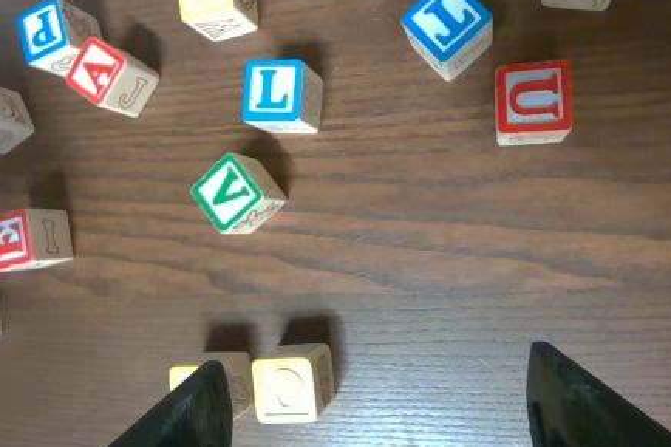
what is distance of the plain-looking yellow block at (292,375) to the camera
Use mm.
232 mm
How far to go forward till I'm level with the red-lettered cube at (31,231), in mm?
173 mm
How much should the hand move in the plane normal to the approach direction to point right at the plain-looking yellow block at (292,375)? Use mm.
left by 34 mm; down by 93 mm
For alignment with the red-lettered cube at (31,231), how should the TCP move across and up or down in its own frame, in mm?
left by 186 mm; down by 53 mm
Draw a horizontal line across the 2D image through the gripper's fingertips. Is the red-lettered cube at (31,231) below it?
no
